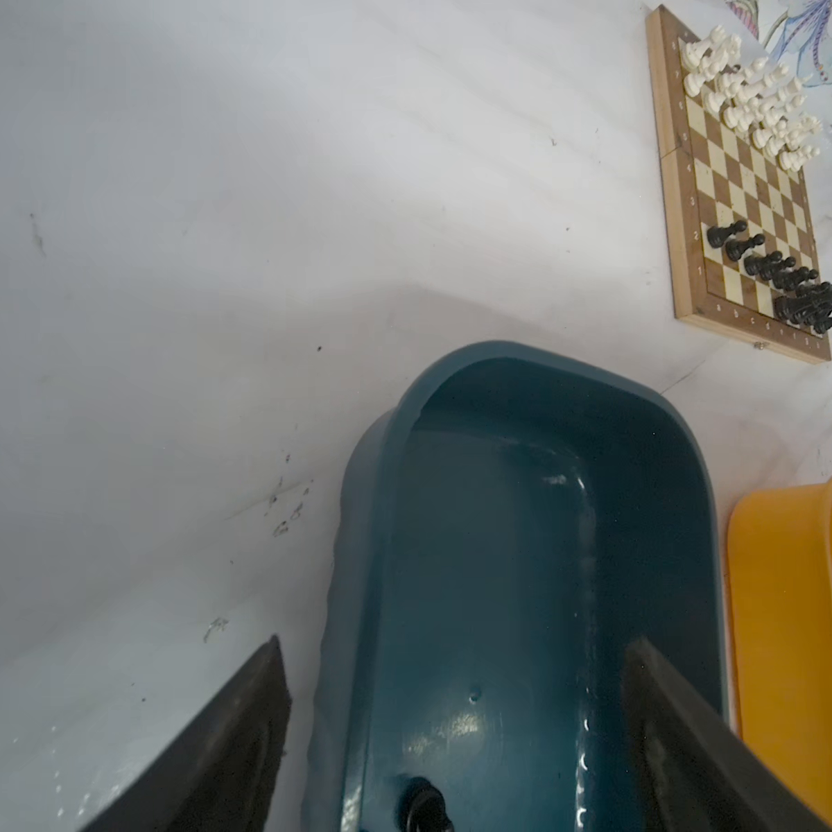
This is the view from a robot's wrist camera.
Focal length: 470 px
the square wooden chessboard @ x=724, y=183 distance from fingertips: 42 centimeters
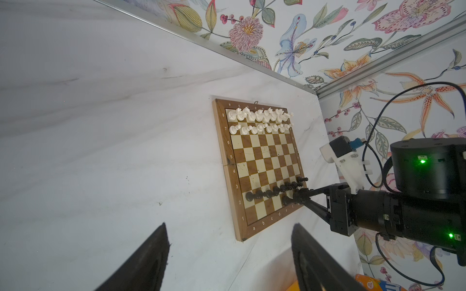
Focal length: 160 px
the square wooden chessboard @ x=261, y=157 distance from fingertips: 26 centimeters
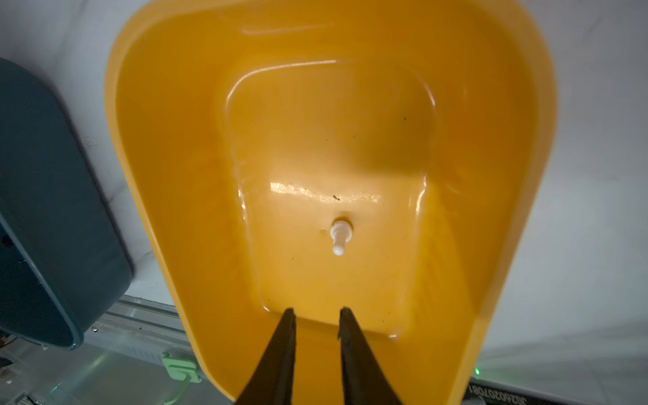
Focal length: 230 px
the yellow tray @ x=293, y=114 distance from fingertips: 11 centimeters
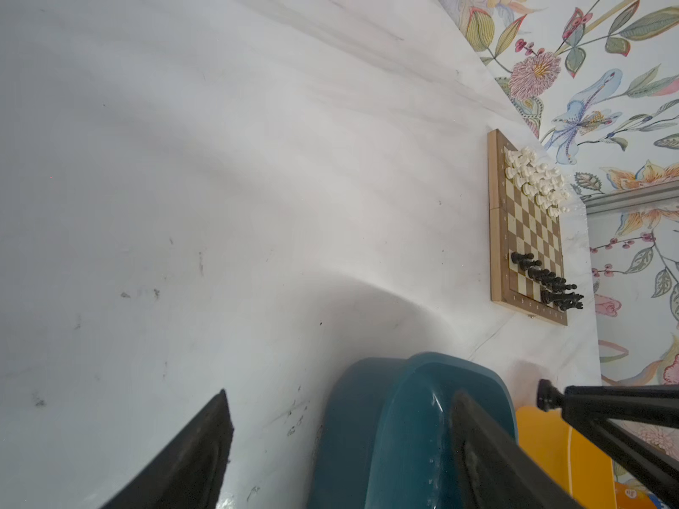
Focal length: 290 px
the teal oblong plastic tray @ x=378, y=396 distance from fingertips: 7 centimeters
